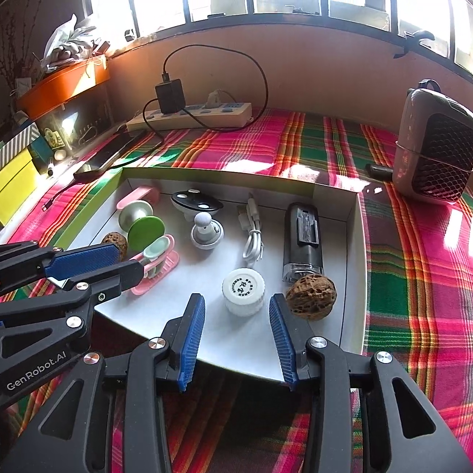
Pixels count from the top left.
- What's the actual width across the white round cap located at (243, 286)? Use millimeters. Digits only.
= 25
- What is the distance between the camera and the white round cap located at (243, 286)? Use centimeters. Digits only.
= 13.7
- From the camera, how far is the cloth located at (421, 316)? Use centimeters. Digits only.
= 12.3
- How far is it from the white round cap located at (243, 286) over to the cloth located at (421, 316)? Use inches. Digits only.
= 5.7
